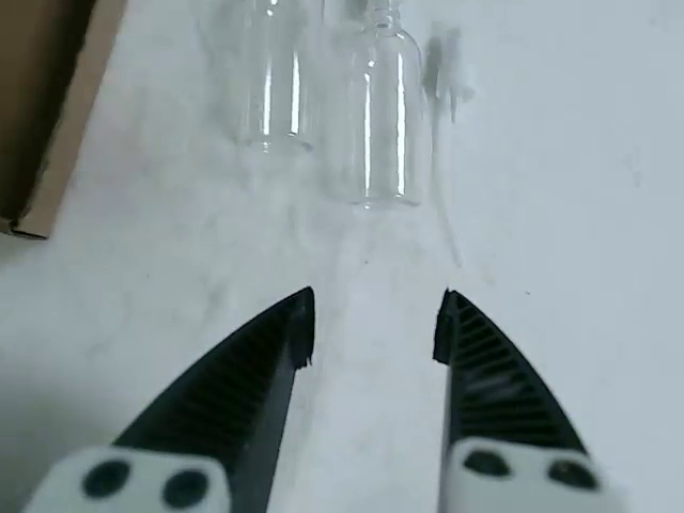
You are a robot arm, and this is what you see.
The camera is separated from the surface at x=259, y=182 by 0.271 m.
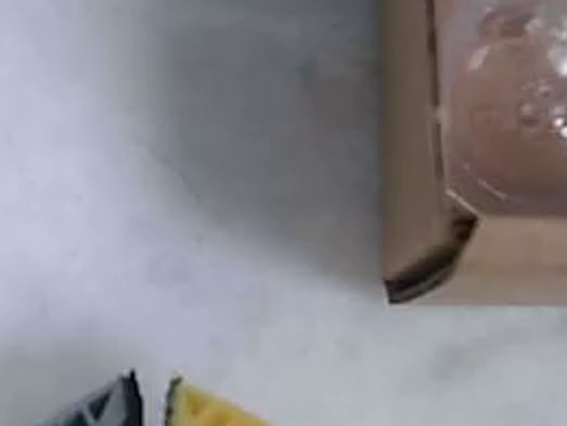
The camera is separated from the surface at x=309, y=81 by 0.161 m.
